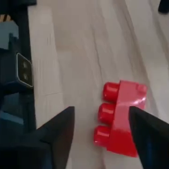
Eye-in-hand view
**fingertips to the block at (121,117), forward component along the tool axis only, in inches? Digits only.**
3.0

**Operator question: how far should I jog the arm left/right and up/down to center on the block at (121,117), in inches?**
right by 1.4, down by 2.1

